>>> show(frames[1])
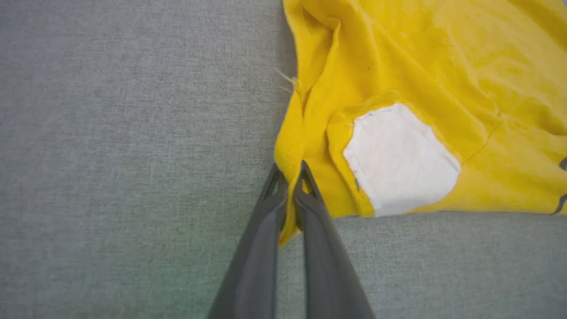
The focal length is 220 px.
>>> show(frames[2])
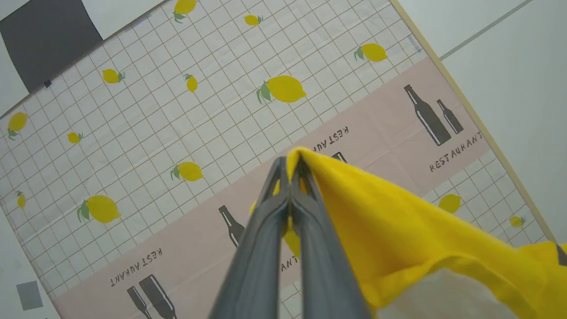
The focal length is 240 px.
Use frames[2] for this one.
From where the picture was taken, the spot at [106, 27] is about 64.3 centimetres away.
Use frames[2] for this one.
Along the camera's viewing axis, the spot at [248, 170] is 63.9 centimetres out.
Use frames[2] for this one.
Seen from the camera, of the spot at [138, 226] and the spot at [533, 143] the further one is the spot at [533, 143].
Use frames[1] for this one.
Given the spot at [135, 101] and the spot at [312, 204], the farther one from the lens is the spot at [135, 101].
